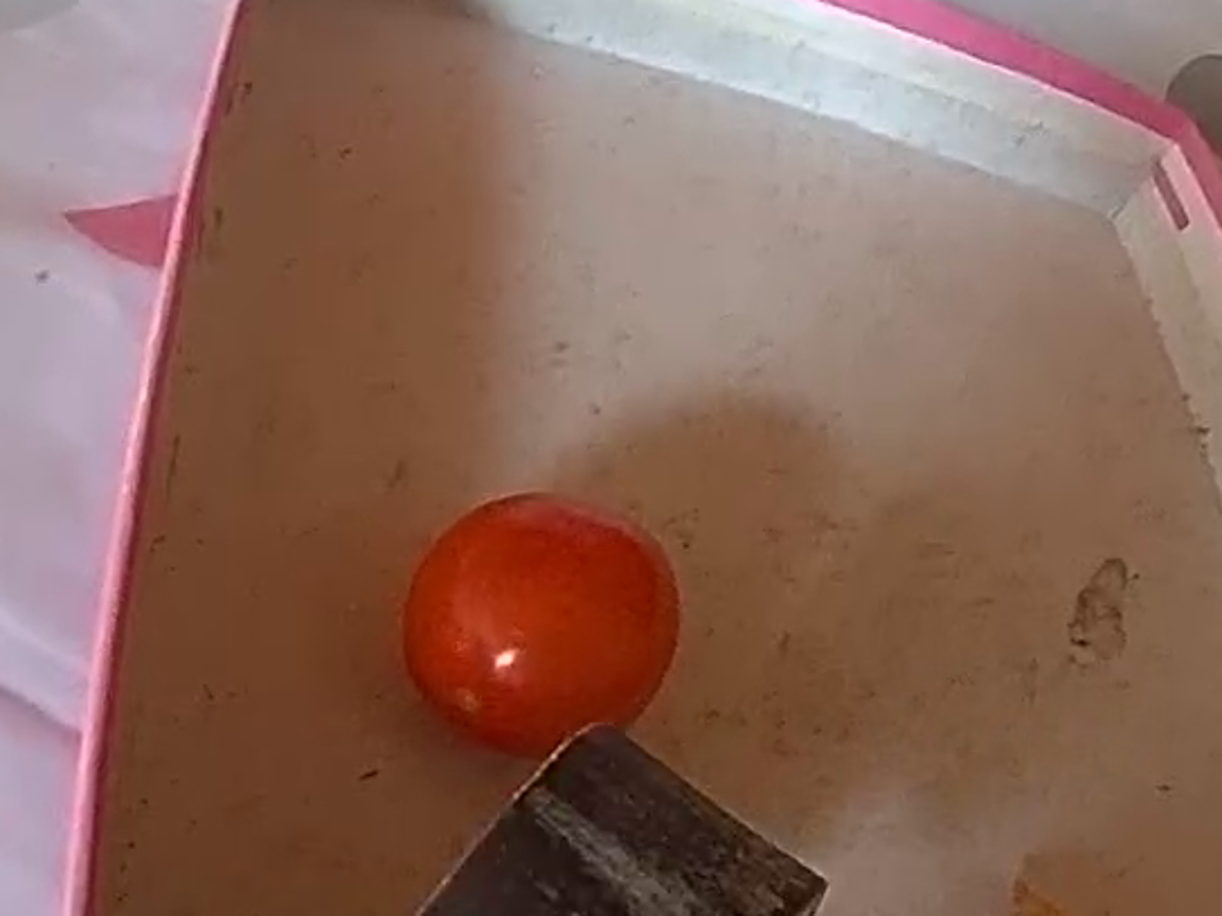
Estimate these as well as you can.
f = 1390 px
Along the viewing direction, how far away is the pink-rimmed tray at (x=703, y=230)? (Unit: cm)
I'd estimate 21.8 centimeters.
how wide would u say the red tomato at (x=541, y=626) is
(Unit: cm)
Close to 2.9 centimeters.
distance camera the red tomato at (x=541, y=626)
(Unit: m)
It's roughly 0.141 meters from the lens.
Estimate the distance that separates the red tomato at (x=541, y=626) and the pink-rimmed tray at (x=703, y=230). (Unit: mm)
103 millimeters
